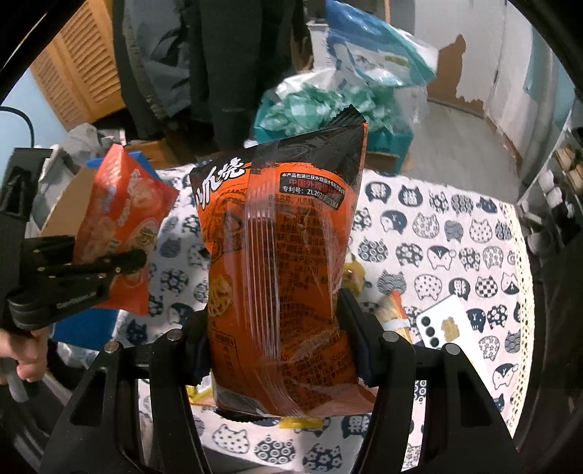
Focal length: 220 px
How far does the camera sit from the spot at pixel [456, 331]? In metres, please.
0.196 m
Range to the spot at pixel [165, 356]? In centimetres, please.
6.3 cm
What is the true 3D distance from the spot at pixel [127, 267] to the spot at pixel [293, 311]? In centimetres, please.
16.5 cm
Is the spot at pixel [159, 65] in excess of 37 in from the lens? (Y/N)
N
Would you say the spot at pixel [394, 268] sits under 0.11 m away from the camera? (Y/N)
N
